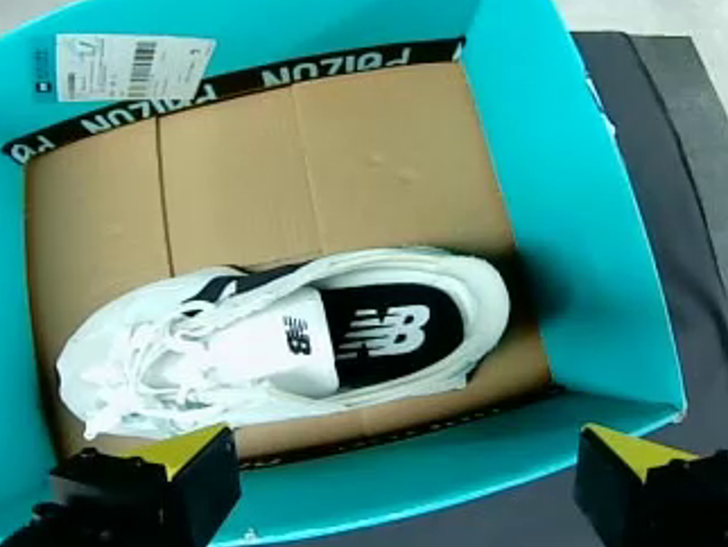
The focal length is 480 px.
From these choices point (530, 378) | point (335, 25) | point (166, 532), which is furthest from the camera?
point (530, 378)

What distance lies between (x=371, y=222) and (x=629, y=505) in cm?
28.4

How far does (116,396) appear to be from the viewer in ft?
0.757

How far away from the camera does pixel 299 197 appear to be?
343 mm

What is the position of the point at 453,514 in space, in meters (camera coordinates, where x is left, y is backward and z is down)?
(-0.062, -0.311, 0.177)

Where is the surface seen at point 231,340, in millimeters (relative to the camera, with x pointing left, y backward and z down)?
(69, -239, 35)

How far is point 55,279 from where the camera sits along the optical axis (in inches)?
12.90

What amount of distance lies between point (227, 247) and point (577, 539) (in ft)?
1.158

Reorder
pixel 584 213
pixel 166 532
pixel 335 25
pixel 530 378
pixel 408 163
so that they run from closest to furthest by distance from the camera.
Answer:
pixel 166 532 → pixel 584 213 → pixel 335 25 → pixel 530 378 → pixel 408 163

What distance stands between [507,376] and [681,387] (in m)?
0.151

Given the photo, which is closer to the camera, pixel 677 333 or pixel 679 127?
pixel 677 333

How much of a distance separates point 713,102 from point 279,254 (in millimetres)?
460

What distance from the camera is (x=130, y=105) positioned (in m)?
0.317

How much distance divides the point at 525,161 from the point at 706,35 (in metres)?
1.777

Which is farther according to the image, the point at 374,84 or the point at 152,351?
the point at 374,84

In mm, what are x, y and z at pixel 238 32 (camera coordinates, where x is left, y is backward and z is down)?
(85, -274, -155)

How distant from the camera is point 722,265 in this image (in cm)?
34.8

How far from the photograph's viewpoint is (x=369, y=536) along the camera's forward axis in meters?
0.308

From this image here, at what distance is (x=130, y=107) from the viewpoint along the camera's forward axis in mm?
319

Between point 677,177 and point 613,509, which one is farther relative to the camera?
point 677,177

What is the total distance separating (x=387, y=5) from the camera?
275 millimetres

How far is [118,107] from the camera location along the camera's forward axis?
31.4cm

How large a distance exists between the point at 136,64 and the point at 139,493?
0.962 ft
